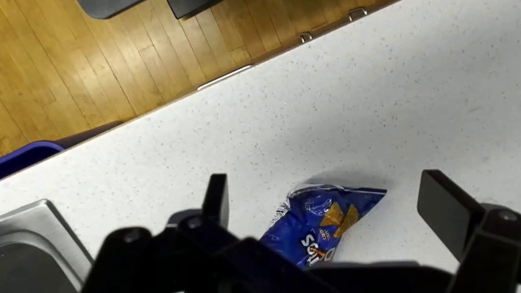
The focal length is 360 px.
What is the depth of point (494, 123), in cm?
45.3
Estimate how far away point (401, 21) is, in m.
0.415
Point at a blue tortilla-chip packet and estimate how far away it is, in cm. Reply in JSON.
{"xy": [319, 224], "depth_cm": 41.7}
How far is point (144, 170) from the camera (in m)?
0.455
